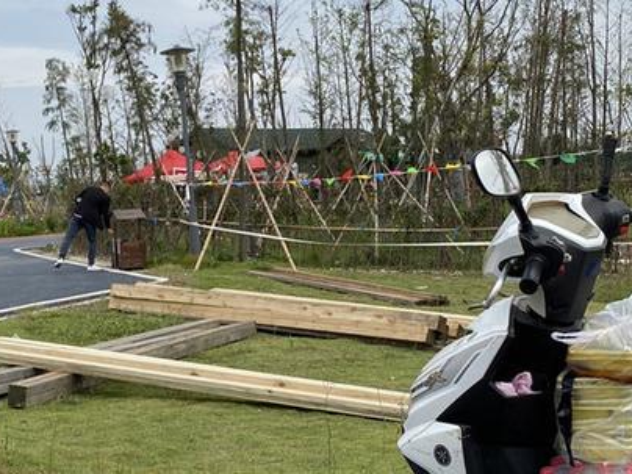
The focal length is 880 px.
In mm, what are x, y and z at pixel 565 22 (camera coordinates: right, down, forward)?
(6545, -5639, 23715)

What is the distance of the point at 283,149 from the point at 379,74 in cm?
335

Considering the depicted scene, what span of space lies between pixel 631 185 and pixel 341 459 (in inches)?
547

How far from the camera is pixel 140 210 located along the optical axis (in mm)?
16845

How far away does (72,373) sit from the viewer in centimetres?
637

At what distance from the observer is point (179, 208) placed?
699 inches

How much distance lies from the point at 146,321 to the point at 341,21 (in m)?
16.0

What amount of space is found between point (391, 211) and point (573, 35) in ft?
35.3

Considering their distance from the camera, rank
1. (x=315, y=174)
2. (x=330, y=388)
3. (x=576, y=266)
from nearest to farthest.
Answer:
(x=576, y=266)
(x=330, y=388)
(x=315, y=174)

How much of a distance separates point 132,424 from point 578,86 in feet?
73.7

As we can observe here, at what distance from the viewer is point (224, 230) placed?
53.4 ft

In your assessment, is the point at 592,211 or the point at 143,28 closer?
the point at 592,211

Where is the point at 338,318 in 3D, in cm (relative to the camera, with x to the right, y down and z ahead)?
(22, 79, 866)

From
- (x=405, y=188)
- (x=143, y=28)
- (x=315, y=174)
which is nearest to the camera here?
(x=405, y=188)

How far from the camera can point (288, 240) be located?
16299 millimetres

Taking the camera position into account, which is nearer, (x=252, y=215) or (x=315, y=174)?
(x=252, y=215)

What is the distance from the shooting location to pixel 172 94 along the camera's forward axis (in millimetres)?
27096

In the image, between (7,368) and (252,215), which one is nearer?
(7,368)

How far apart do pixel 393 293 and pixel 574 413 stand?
9017mm

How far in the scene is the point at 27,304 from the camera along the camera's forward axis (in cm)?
1128

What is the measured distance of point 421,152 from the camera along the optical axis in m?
19.5

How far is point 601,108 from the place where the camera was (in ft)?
84.3

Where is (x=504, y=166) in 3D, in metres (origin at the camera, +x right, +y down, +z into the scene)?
(0.54, -0.20, 2.59)
